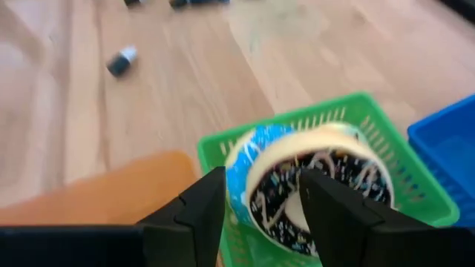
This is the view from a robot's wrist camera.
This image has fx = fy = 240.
### Would you say the green basket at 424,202 is less than 200 mm from the gripper's fingertips? Reply YES or NO.
YES

### Is the blue-iced doughnut at 256,140 within a radius of 49 mm around the gripper fingertips? Reply YES or NO.
NO

